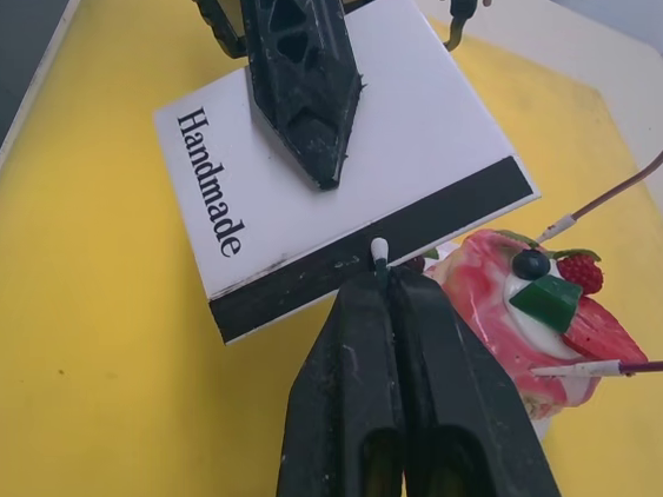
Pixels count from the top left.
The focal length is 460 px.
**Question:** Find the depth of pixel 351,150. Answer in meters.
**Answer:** Approximately 0.121 m.

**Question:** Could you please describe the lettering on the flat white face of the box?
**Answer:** The word "Handmade" is printed on it in black serif letters.

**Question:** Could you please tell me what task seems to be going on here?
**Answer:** Striking a match on a box

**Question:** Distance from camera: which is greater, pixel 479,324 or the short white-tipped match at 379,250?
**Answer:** Looks like pixel 479,324.

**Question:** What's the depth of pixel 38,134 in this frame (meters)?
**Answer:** Approximately 0.228 m.

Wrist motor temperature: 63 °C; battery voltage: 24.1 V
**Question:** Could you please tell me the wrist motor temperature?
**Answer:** The wrist motor temperature is 63 °C.

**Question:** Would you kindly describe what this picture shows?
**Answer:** Dark gripper fingers hold a small white-tipped stick against the black edge of a white box, with a small fruit-topped cake beside it on a yellow surface.

